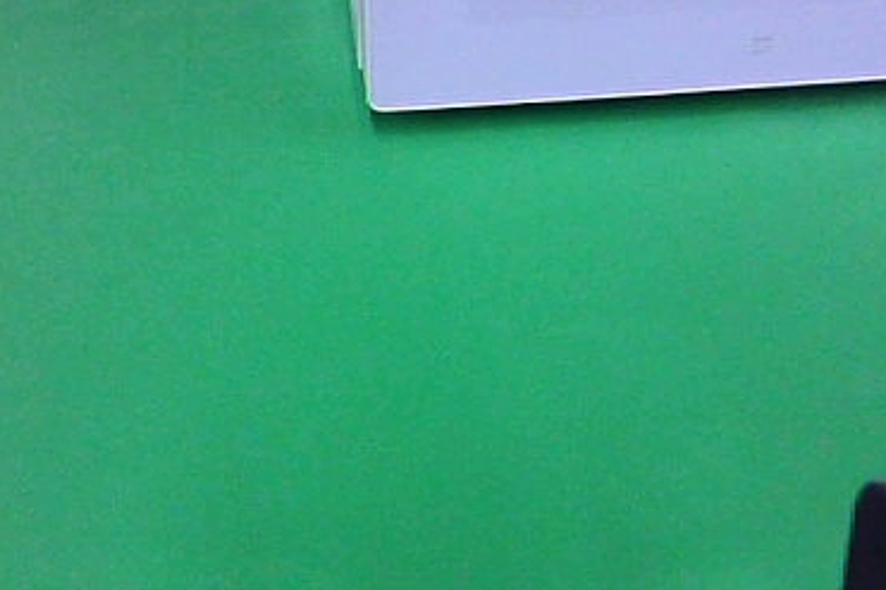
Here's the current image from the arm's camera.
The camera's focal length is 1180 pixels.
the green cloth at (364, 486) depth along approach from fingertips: 25.5 cm
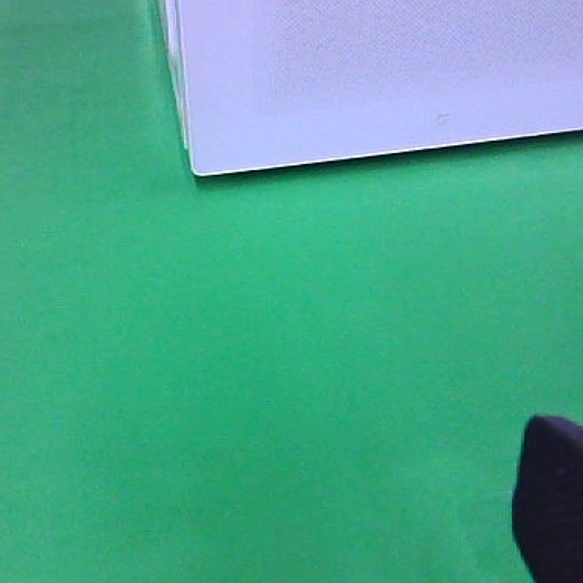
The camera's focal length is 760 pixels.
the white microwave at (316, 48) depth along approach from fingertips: 36.5 cm
